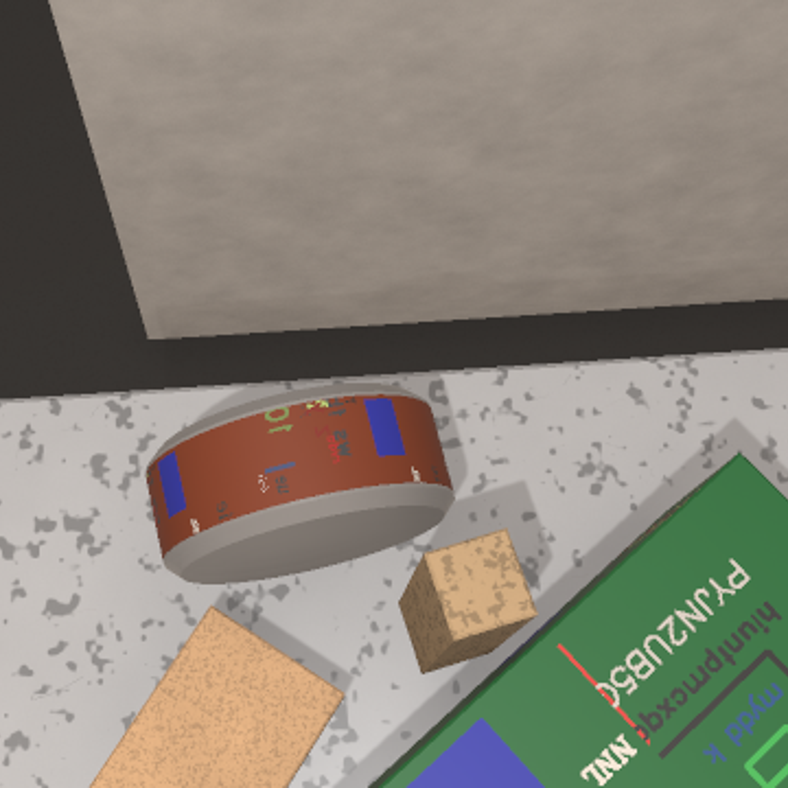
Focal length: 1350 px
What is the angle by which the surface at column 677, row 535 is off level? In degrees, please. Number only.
1
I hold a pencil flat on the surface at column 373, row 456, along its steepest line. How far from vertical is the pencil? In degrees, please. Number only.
64
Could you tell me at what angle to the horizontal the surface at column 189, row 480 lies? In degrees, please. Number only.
45
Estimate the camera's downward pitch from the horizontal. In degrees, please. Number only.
72
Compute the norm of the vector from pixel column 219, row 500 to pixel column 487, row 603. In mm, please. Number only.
73
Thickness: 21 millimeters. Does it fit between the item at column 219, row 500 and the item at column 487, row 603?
nope
